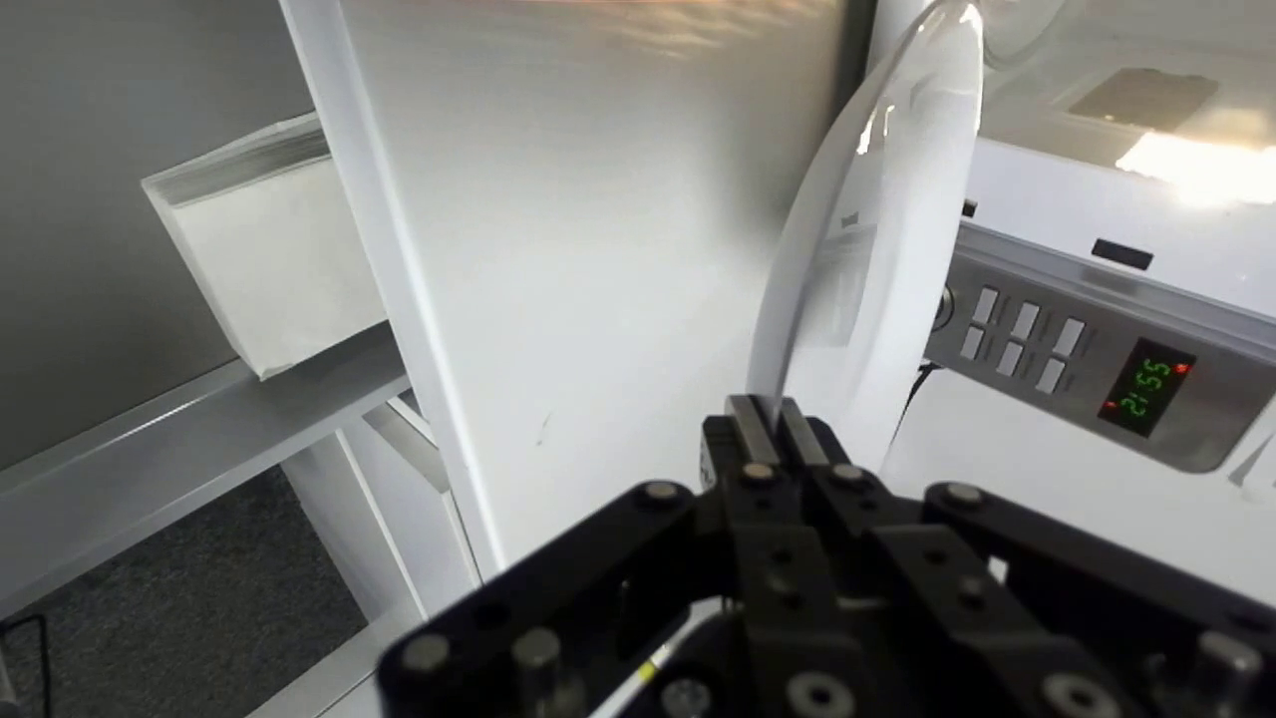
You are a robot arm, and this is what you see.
how long the display in real life
A rough figure will do. Answer: That's around 50 millimetres.
Can you tell how far the display is from the camera? A rough figure will do. Answer: It's 337 millimetres away.
